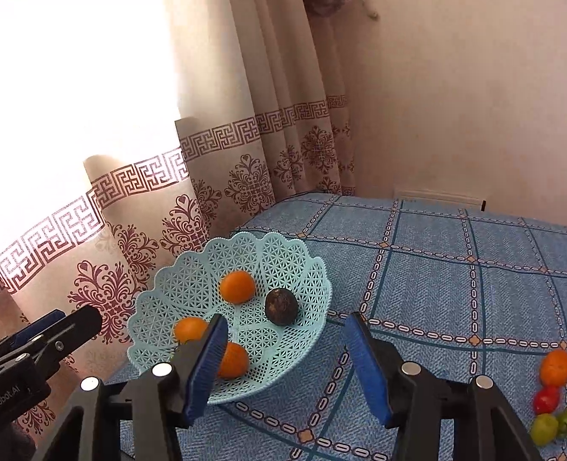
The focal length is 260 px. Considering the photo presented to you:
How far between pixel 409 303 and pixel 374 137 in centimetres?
88.7

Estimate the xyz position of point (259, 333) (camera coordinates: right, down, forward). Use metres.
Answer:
(-0.025, 0.106, 0.257)

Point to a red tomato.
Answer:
(546, 399)

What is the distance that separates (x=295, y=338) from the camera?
0.233 meters

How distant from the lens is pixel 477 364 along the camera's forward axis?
16.8 cm

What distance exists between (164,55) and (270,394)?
58.2 centimetres

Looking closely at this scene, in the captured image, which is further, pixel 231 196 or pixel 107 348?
pixel 231 196

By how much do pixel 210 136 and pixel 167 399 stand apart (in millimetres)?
510

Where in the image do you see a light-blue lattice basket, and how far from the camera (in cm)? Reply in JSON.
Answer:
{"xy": [186, 268], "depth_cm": 31.6}

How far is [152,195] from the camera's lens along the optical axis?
0.356 meters

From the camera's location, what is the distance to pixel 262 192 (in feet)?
1.792

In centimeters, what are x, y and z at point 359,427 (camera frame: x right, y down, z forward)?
(5.9, 15.2, 15.5)

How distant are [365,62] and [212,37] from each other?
0.683m

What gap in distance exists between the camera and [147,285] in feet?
1.395

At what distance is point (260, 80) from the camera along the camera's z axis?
1.619 ft

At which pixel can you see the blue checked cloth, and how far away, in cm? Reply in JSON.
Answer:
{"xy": [437, 268], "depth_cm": 28.2}

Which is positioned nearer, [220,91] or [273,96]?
[220,91]

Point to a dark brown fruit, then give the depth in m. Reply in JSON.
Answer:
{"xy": [281, 307], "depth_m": 0.247}

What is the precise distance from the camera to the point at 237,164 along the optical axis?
0.512 meters

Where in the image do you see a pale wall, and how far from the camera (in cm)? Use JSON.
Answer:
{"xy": [480, 120], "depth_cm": 70.9}

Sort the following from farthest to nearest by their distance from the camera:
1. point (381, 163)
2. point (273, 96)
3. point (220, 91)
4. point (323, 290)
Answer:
point (381, 163)
point (273, 96)
point (220, 91)
point (323, 290)

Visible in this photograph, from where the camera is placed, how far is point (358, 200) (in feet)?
1.615
